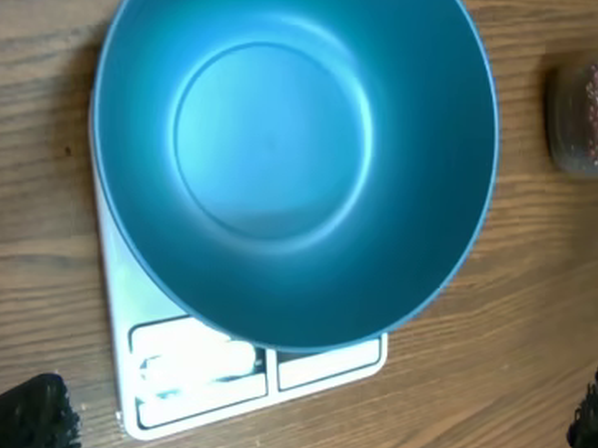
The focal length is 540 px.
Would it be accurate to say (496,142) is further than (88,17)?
No

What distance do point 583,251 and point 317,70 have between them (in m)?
0.285

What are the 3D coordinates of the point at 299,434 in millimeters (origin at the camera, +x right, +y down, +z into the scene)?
(1, 125, 321)

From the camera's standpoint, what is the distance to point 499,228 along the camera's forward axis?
377mm

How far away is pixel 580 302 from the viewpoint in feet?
1.376

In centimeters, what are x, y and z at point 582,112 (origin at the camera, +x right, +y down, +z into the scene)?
(19.2, -7.5, 34.8)

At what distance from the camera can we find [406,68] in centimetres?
25.5

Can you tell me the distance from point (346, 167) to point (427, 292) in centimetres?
8.4

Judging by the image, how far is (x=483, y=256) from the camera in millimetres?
372

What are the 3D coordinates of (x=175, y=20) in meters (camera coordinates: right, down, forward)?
(-0.049, -0.082, 0.218)

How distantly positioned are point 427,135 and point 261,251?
99mm

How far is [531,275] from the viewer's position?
39.4 cm

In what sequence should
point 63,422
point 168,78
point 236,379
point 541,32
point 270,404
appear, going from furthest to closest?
point 541,32 → point 270,404 → point 236,379 → point 168,78 → point 63,422

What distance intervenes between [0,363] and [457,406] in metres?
0.282

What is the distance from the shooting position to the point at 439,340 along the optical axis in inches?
14.19

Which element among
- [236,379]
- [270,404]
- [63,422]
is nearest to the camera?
[63,422]

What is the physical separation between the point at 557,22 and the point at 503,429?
0.310 m

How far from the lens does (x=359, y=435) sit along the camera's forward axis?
339 millimetres

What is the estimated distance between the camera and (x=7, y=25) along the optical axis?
0.246 metres

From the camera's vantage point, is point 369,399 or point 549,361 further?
point 549,361

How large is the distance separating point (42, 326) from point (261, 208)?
117mm

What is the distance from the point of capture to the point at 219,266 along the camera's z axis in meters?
0.244

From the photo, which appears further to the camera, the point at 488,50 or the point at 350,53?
the point at 488,50
